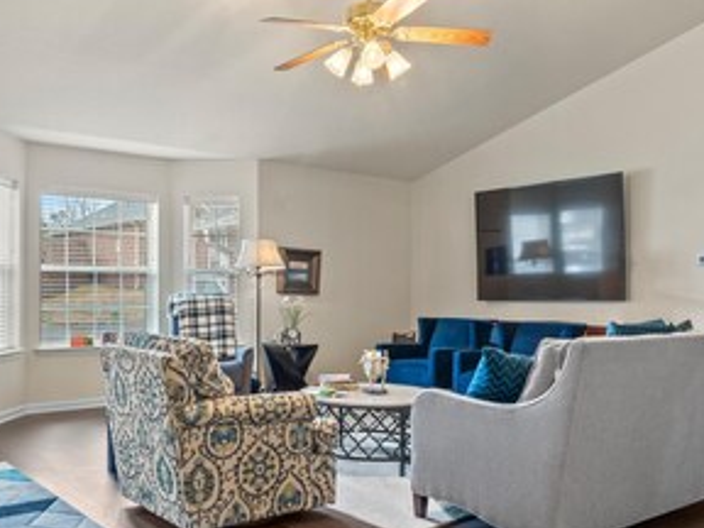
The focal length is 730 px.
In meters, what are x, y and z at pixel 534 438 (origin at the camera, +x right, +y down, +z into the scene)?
(0.75, 0.73, 3.13)

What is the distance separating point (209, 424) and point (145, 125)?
366 centimetres

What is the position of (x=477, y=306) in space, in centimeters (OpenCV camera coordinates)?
(131, 47, 804)

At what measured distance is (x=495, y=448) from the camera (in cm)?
331

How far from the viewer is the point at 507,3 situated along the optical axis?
5.52 meters

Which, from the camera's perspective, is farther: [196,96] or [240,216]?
[240,216]

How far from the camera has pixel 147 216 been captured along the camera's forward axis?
7.27m

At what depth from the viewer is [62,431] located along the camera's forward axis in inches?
222

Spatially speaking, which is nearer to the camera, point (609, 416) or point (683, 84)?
point (609, 416)

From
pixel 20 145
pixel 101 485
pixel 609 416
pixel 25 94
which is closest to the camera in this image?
pixel 609 416

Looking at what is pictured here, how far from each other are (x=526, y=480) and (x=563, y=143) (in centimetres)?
488

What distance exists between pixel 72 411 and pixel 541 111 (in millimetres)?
5422

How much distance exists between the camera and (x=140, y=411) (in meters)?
3.52

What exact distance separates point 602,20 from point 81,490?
5199mm

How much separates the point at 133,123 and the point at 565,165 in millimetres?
4132

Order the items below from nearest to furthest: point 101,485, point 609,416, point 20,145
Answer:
point 609,416, point 101,485, point 20,145

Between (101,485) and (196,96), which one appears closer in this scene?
(101,485)

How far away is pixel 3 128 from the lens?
591 cm

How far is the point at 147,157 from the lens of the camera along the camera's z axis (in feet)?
23.5

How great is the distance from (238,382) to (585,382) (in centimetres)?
293

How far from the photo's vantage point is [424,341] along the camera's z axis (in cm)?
716

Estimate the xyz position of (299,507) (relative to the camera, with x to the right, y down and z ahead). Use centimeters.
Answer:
(-28, 123, 363)

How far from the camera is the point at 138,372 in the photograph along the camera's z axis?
348 centimetres
